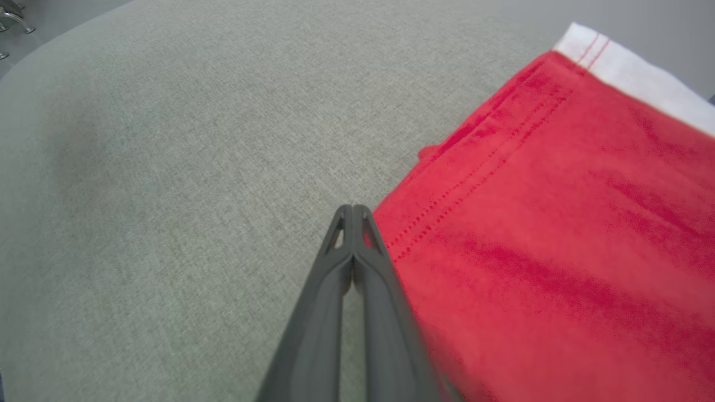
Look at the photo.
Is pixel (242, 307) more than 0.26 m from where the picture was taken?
no

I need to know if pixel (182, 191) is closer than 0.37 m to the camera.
yes

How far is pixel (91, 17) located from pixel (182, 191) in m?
0.287 m

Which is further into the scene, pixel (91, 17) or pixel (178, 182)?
pixel (91, 17)

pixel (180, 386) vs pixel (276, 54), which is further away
pixel (276, 54)

